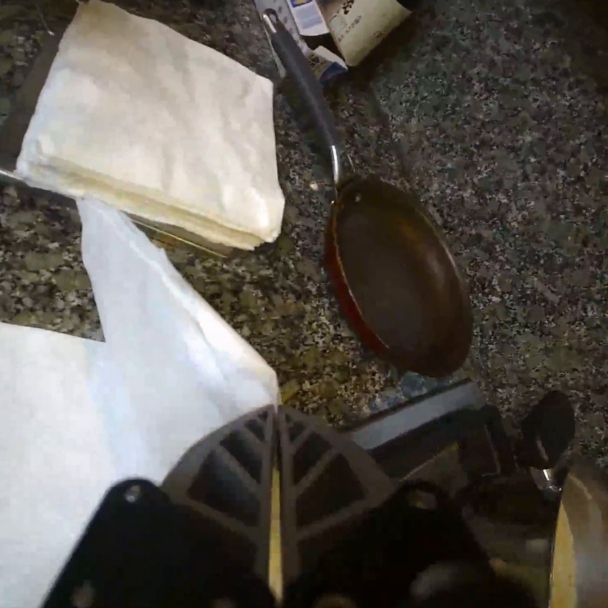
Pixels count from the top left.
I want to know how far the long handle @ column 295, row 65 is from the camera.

Approx. 14.3 in

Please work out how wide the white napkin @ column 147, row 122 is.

Approx. 6.8 in

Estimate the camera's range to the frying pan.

Approx. 16.8 in

